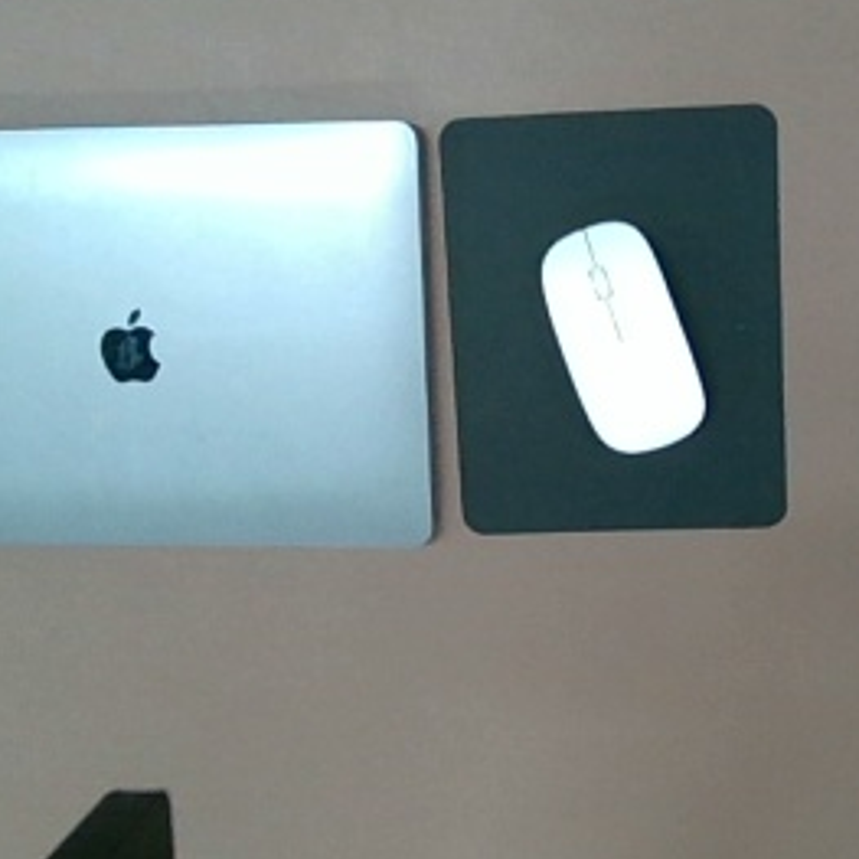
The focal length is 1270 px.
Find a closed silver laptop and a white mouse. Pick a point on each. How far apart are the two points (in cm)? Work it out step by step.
Closed silver laptop: pixel (125, 338), depth ≈ 63.2 cm
White mouse: pixel (625, 334), depth ≈ 60.0 cm
Gap in the image plane ≈ 25.0 cm
Depth gap = 63.2 - 60.0 = 3.2 cm
Straight-line distance = √(gap in the image plane² + depth gap²) = √(25.0² + 3.2²) = 25.2 cm
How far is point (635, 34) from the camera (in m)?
0.605
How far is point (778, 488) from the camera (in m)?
0.635
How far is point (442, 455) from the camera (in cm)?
64.2
